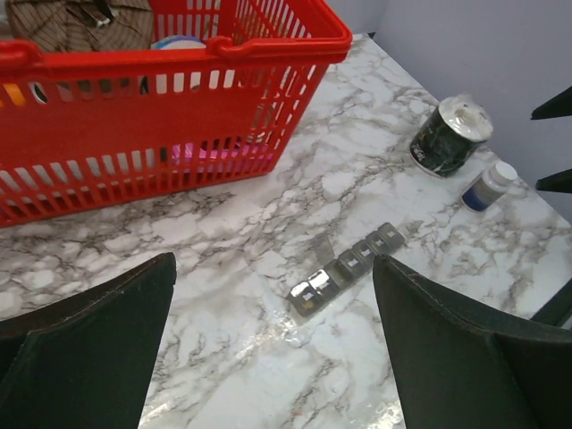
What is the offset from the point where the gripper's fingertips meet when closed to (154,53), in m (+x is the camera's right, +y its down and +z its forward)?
(-0.103, -0.153, 0.133)

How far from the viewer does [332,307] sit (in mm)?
453

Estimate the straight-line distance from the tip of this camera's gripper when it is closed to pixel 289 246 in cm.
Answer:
34.0

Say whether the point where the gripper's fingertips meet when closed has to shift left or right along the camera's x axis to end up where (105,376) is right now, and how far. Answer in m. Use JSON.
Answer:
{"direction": "left", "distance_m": 0.044}

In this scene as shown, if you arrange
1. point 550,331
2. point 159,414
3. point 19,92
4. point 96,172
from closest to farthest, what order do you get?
point 550,331 → point 19,92 → point 159,414 → point 96,172

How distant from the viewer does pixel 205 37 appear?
1.940ft

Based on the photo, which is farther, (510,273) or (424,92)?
(424,92)

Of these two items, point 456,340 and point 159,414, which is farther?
point 159,414

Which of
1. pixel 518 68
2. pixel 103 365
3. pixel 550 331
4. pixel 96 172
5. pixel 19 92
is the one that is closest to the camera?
pixel 550 331

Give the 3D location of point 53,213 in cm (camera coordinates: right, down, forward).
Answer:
(-28.3, -0.7, 41.6)

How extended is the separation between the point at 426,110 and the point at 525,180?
258 millimetres

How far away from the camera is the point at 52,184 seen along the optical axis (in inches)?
14.93

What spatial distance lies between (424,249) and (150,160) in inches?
16.32

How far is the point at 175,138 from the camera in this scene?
0.389m

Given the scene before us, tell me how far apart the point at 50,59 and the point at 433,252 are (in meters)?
0.522

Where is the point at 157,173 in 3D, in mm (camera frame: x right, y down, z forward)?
(-161, -55, 430)

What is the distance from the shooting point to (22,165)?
33.5cm

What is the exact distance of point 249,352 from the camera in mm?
399

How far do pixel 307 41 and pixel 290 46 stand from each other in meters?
0.020

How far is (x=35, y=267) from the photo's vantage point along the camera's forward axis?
39.4 cm

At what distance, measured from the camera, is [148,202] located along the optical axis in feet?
1.556

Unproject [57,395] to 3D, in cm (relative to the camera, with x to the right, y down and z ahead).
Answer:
(-5.0, 3.8, 7.5)

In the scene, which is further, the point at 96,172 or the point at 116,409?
the point at 96,172

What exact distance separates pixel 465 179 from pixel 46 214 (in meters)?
0.677

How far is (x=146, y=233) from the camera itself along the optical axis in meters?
0.449

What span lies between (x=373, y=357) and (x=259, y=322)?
14.7 centimetres

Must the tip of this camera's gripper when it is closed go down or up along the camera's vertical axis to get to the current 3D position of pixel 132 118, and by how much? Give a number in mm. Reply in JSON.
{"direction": "up", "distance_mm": 116}
